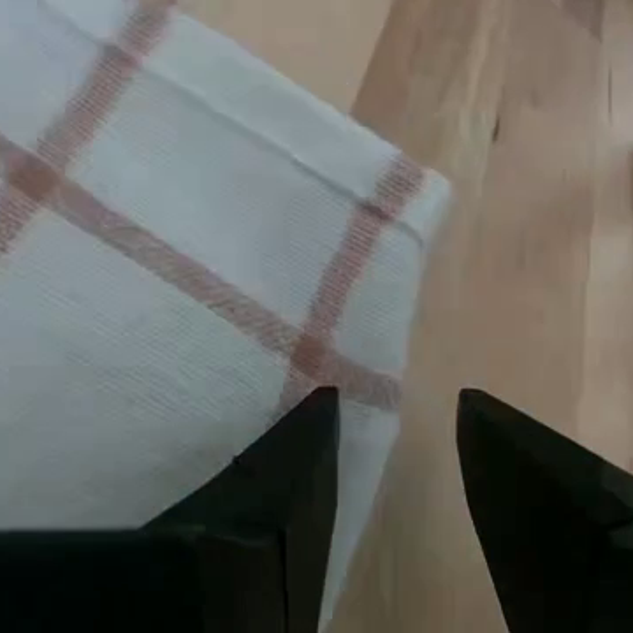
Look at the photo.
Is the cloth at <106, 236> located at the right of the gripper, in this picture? nope
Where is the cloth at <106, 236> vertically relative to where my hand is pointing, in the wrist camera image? up by 3.4 centimeters
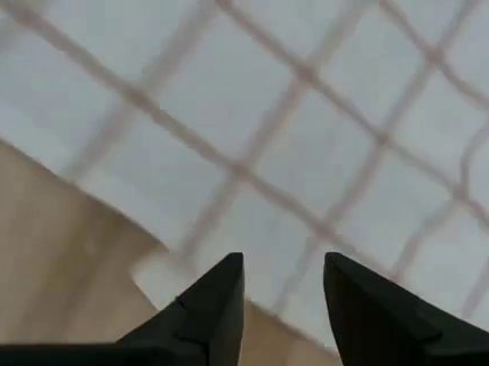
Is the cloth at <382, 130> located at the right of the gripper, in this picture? yep
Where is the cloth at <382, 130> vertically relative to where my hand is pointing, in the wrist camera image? up by 2.5 centimeters
